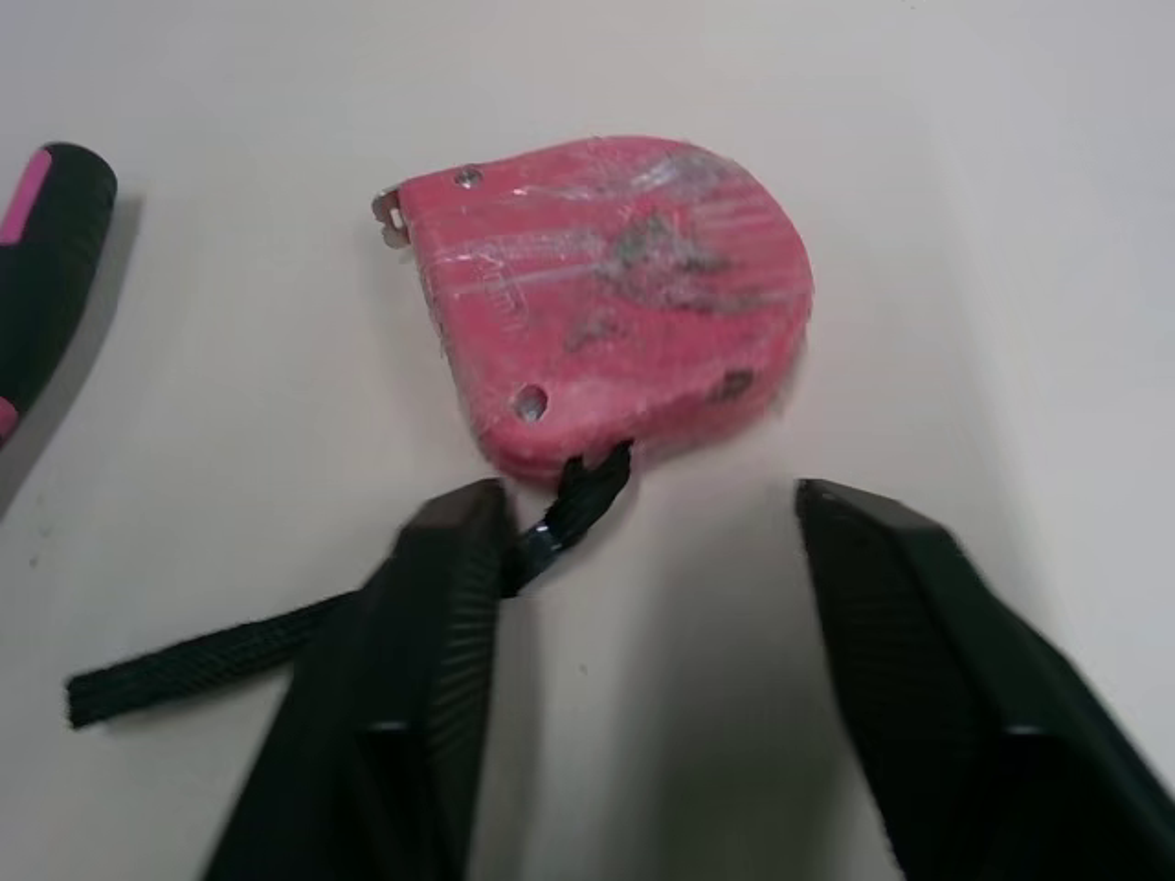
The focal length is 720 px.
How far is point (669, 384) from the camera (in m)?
0.099
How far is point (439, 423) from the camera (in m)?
0.114
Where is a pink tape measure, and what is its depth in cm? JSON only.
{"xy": [615, 283], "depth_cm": 10.8}
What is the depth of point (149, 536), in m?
0.104
